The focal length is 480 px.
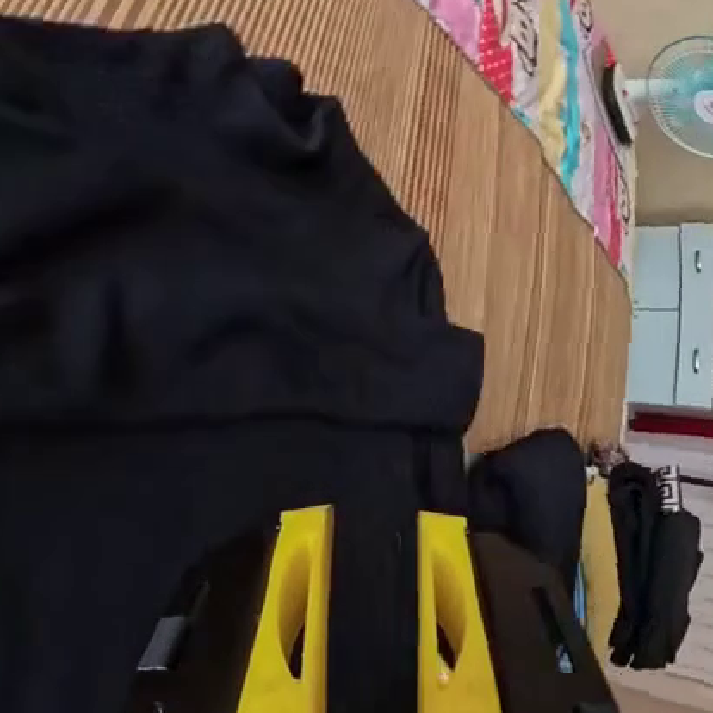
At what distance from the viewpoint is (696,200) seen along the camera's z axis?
160.2 centimetres

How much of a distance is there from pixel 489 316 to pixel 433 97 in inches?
9.46

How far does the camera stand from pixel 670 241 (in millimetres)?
1788

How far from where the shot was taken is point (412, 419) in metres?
0.382

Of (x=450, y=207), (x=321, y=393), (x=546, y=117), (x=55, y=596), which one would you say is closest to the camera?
(x=55, y=596)

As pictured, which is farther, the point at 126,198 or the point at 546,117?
the point at 546,117

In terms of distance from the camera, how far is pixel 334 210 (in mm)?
348

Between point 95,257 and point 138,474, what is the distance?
10.8 centimetres

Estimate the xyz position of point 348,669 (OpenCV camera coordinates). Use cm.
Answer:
(-0.8, 22.5, 30.3)

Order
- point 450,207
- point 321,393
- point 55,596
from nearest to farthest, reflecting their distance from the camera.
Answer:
point 55,596, point 321,393, point 450,207

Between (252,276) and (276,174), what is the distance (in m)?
0.073

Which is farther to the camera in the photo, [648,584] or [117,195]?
[648,584]

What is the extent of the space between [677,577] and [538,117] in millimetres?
700

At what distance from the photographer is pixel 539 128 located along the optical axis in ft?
2.258

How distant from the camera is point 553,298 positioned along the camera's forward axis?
697 millimetres

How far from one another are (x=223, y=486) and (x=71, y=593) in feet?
0.333

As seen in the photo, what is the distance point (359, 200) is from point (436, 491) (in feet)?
0.807

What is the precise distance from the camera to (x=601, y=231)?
90.7 centimetres

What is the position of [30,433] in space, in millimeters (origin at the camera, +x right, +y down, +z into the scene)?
(-146, 24, 190)

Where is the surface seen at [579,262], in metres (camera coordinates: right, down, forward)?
(0.372, -0.179, 0.795)

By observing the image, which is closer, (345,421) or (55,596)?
(55,596)

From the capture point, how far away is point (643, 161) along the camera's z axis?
4.997 feet

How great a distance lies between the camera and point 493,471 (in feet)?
1.562
